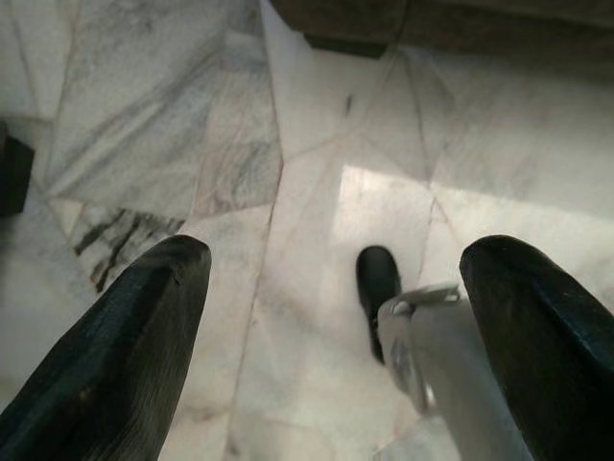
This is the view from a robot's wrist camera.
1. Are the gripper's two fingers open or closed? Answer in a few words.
Open, spread apart
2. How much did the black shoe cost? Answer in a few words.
Can't tell from the photo
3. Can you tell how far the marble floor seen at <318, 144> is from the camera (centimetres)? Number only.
65.8
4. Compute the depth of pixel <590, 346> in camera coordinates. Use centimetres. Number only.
5.9
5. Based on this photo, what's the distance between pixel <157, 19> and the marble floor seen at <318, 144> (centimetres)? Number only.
36.6
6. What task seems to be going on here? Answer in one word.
Walking
